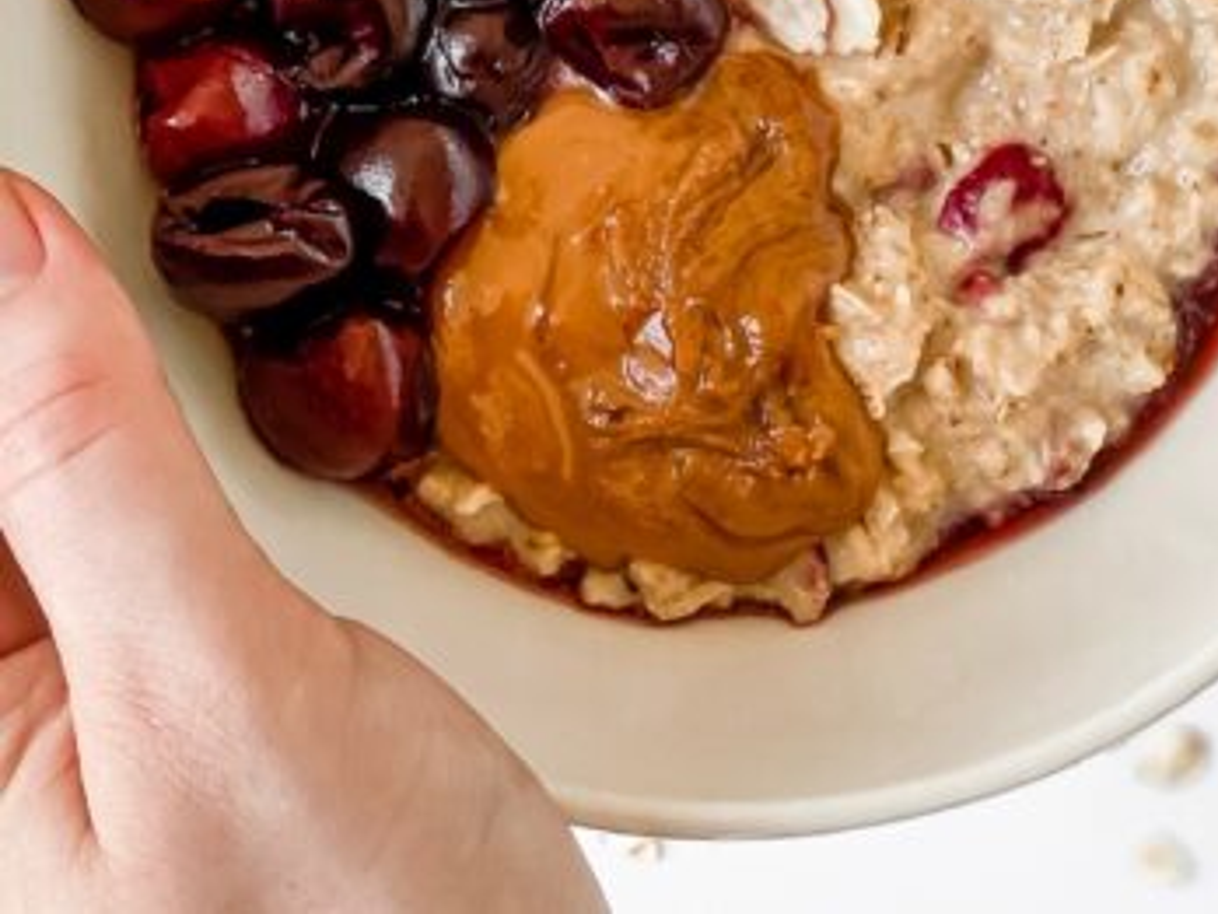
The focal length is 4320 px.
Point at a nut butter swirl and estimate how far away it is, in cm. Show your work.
Pixel: (659, 327)
Edge pixels: (666, 110), (673, 565)
Size in the image = sqrt((673 - 666)^2 + (565 - 110)^2) = 455 px
Actual size: about 4.7 cm
Depth = focal length * actual size / size in the image = 4320 * 4.7 / 455 = 44.6 cm
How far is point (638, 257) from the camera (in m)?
0.445
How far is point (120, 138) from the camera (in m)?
0.450
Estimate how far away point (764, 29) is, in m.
0.454
